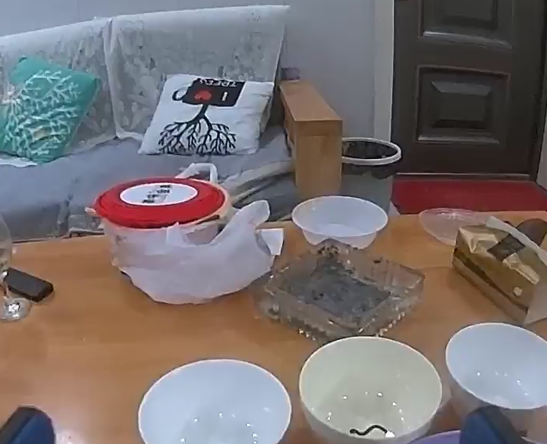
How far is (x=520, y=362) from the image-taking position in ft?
1.377

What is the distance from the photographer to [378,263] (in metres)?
0.593

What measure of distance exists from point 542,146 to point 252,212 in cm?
225.3

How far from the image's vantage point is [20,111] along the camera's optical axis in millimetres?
1565

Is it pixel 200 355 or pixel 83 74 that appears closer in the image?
pixel 200 355

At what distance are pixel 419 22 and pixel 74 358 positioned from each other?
6.702ft

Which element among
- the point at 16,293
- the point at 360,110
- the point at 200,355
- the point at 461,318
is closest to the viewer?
the point at 200,355

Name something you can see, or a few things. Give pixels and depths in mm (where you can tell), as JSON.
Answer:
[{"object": "wooden table", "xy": [73, 359], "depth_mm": 492}, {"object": "plastic bag", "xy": [189, 268], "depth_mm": 548}, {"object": "glass ashtray", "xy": [339, 289]}, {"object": "tissue box", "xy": [512, 265], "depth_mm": 537}]

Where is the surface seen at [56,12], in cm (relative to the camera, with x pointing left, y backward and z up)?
(84.6, -164.7, 85.5)

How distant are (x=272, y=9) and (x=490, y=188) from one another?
1357mm

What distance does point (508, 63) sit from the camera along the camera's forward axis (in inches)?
82.19

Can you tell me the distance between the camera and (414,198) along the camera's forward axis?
2.091 metres

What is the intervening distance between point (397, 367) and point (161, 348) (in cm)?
26.1

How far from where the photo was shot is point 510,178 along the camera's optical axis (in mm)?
2343

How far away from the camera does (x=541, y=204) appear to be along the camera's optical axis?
2.054 m

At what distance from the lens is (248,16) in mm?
1628

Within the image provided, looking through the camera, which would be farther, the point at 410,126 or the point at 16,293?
the point at 410,126

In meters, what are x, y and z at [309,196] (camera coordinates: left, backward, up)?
(-0.096, -1.260, 0.066)
